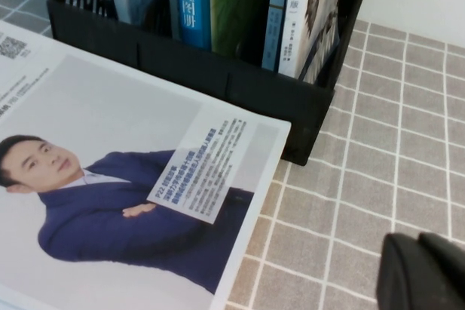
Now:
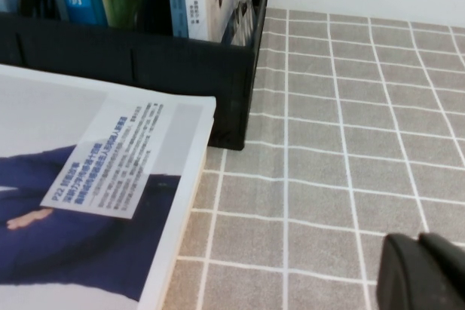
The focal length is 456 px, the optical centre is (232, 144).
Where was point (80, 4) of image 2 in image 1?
[192, 27]
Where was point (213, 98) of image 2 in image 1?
[289, 123]
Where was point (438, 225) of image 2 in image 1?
hidden
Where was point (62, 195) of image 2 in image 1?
[163, 194]
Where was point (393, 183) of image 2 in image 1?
[432, 221]
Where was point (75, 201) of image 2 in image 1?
[172, 201]
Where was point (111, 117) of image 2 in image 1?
[203, 127]
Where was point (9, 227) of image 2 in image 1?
[124, 215]
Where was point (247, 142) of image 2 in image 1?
[310, 158]
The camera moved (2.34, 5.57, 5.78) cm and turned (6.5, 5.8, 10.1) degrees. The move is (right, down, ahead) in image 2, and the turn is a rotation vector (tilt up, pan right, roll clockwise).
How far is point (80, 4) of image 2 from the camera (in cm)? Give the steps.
Same point in image 1: (192, 27)
Lens distortion: small
Without the rotation = (192, 27) rotated by (-6.5, -5.8, -10.1) degrees = (131, 92)
Shift in y = 92 − 4 = 88 px
Pixels from centre = 92 − 144 = -52 px
Depth = (focal length × move down − pixels from centre × move ahead) / shift = (456 × 5.57 − (-52) × 5.78) / 88 = (2539.92 − (-300.56)) / 88 = 2840.48 / 88 = 32.3 cm
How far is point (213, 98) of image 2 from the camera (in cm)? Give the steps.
Same point in image 1: (289, 123)
Lens distortion: small
Without the rotation = (289, 123) rotated by (-6.5, -5.8, -10.1) degrees = (243, 169)
Shift in y = 169 − 98 = 71 px
Pixels from centre = 169 − 144 = 25 px
Depth = (focal length × move down − pixels from centre × move ahead) / shift = (456 × 5.57 − 25 × 5.78) / 71 = (2539.92 − 144.5) / 71 = 2395.42 / 71 = 33.7 cm
